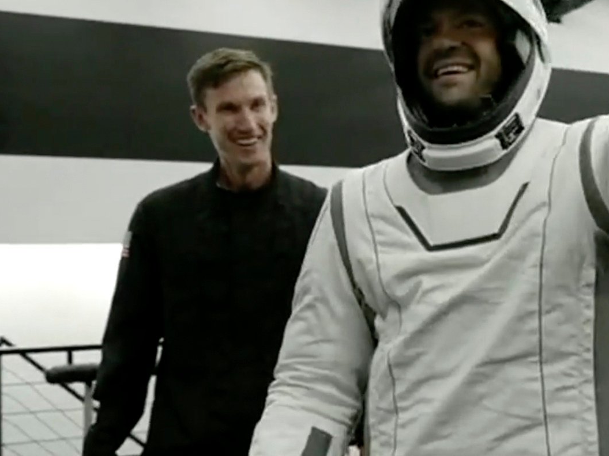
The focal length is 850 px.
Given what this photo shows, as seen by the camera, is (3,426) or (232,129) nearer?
(232,129)

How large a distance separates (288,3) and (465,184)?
4.89 meters

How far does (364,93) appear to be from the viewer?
589 cm

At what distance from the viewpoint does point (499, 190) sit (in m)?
1.14

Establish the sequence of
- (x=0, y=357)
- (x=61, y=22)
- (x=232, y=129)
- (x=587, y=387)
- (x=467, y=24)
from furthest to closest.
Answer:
(x=61, y=22) > (x=0, y=357) > (x=232, y=129) > (x=467, y=24) > (x=587, y=387)

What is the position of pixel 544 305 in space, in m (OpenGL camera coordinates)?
(0.31, -0.10, -1.06)

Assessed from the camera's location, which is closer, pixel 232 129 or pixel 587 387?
pixel 587 387

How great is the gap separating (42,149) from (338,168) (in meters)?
1.74

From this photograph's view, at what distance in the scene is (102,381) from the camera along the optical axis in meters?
2.25

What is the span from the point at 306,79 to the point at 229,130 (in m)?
3.77

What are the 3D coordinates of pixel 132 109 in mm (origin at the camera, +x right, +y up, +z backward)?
(-997, 729, -5628)

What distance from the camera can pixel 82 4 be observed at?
219 inches

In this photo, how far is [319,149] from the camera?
5.84 m

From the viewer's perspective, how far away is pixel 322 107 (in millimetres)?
5844

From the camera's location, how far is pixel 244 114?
212 cm

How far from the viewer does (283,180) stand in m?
2.22

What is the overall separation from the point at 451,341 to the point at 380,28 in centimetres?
49

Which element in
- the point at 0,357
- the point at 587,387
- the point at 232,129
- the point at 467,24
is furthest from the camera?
the point at 0,357

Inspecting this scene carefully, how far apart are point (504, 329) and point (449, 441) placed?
162 millimetres

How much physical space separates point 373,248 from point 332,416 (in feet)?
0.86

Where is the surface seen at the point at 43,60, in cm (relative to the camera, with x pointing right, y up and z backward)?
(-146, 98, -551)

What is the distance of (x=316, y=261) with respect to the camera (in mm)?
1345

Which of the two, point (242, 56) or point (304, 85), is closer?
point (242, 56)
